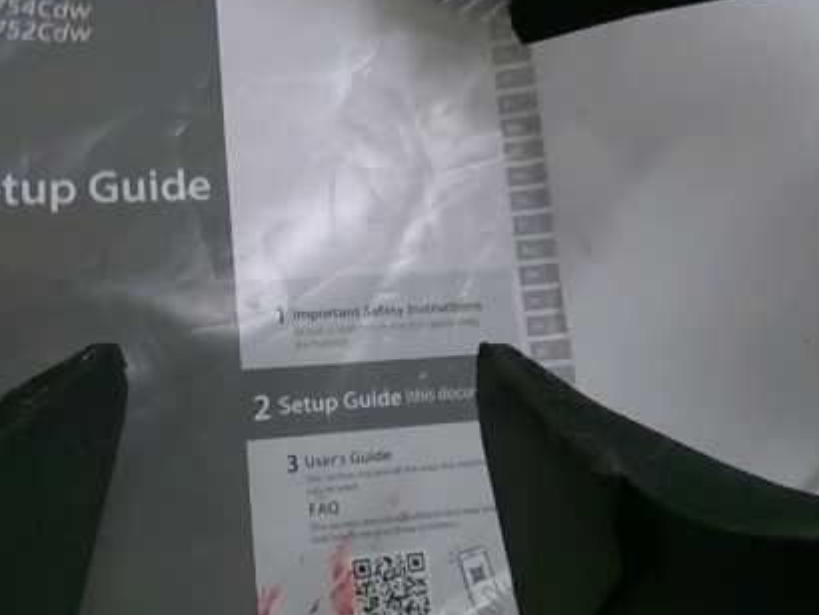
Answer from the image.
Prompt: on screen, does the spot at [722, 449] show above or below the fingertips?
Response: Below

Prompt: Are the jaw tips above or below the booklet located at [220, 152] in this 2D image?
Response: Below

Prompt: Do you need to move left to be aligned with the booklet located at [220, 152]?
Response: Yes

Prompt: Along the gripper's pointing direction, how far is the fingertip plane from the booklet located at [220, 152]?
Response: 0.101 m

